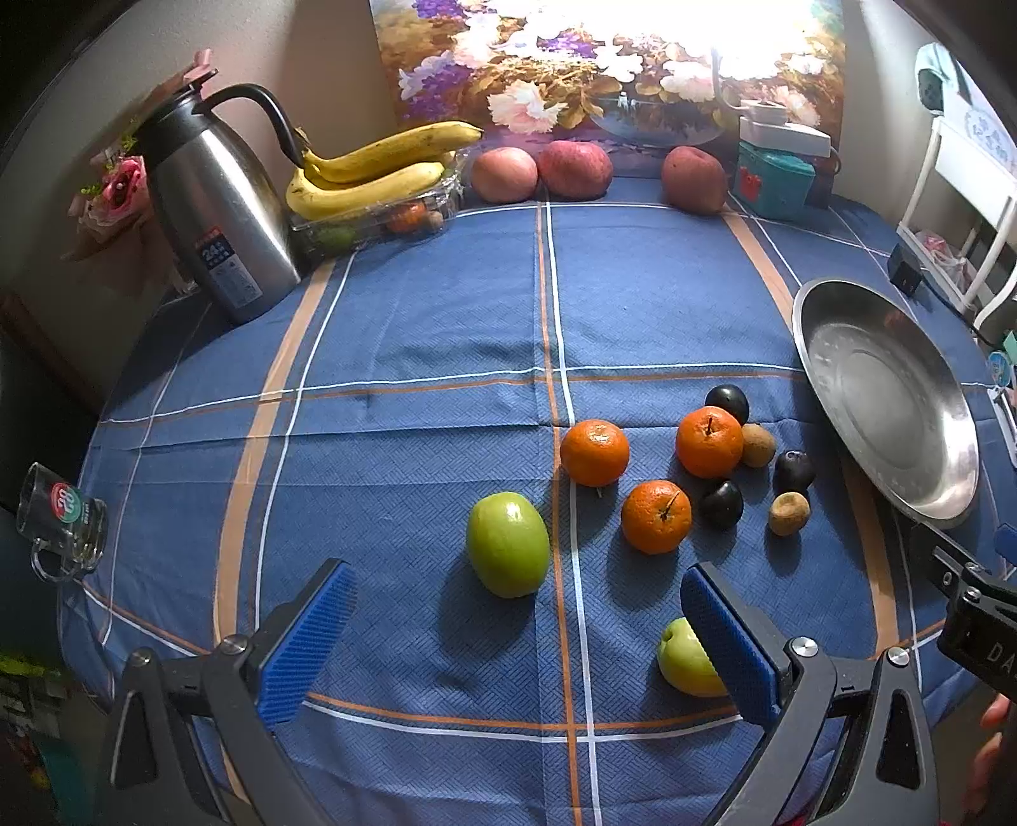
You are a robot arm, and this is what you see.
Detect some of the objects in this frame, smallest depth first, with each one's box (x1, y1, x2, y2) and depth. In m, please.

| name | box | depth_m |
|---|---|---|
| green fruit | [657, 618, 728, 698] | 0.141 |
| green fruit | [466, 492, 550, 598] | 0.169 |
| black round fruit | [700, 480, 744, 531] | 0.181 |
| black round fruit | [773, 450, 816, 494] | 0.185 |
| black round fruit | [705, 384, 749, 426] | 0.205 |
| teal plastic box | [735, 141, 816, 220] | 0.289 |
| red apple | [661, 146, 728, 215] | 0.297 |
| yellow banana | [286, 162, 444, 220] | 0.298 |
| yellow banana | [304, 121, 482, 183] | 0.298 |
| red apple | [537, 140, 613, 200] | 0.323 |
| red apple | [470, 147, 538, 203] | 0.330 |
| clear plastic fruit container | [291, 150, 469, 266] | 0.332 |
| green fruit | [315, 225, 357, 255] | 0.340 |

